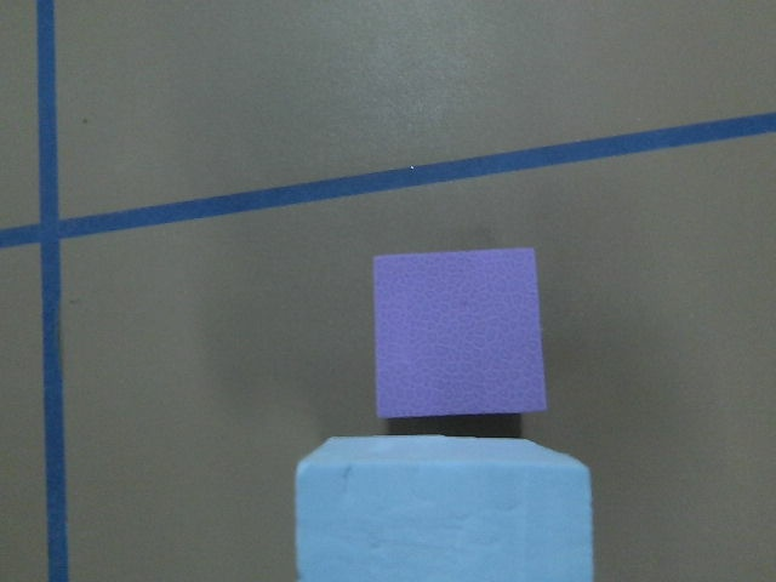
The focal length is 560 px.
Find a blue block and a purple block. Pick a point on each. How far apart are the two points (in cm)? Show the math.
Blue block: pixel (394, 508), depth ~ 12.1 cm
Purple block: pixel (456, 314), depth ~ 20.5 cm
Offset across the image ~ 4.5 cm
Depth offset = 20.5 - 12.1 = 8.4 cm
Total distance = sqrt(offset across the image**2 + depth offset**2) = sqrt(4.5**2 + 8.4**2) = 9.5 cm
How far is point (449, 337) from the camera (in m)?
0.203
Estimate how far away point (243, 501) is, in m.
0.258
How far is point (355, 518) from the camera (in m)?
0.121
